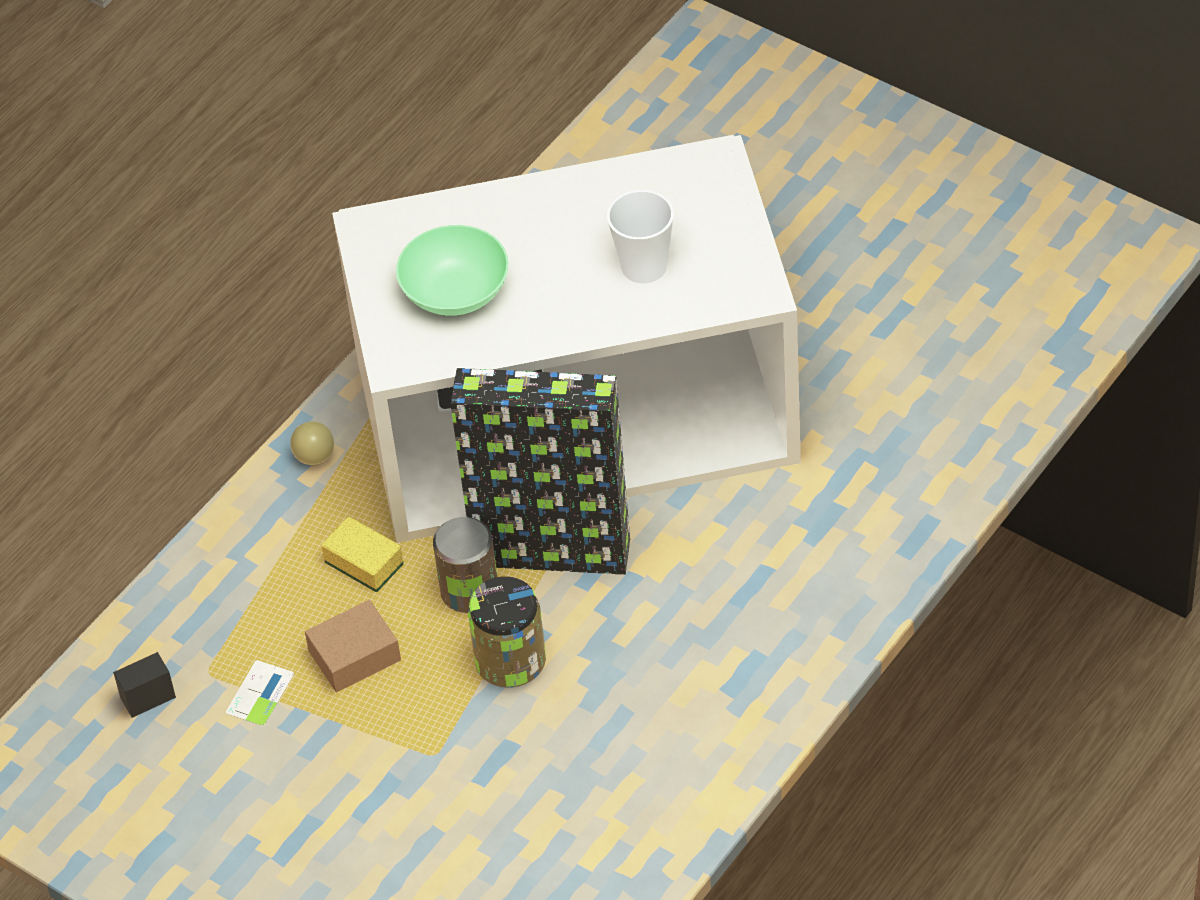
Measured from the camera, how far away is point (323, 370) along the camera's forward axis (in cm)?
598.3

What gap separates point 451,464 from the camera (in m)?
4.702

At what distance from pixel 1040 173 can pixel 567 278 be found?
0.816 m

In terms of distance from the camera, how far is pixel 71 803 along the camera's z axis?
14.522ft

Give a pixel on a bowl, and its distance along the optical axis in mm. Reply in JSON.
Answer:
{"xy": [452, 269], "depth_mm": 4529}

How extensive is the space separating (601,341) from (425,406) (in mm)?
401

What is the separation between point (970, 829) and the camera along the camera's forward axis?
5349 millimetres

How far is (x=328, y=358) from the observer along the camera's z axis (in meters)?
5.999

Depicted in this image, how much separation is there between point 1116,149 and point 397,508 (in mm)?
1112

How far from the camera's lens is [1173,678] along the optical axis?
5497 mm

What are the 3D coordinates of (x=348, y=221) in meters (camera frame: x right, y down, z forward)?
(-0.318, -0.289, 4.597)

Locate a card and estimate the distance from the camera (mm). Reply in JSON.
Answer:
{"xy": [260, 693], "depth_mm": 4512}

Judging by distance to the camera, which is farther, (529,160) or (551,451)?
(529,160)

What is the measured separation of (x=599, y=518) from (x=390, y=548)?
0.280 m

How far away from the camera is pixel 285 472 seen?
4.733 metres

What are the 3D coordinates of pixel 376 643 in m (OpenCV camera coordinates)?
(-0.276, 0.239, 4.496)

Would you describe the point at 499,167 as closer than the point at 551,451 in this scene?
No

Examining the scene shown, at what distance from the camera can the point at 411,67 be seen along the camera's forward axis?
21.042 ft

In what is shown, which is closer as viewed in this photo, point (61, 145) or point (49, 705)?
point (49, 705)
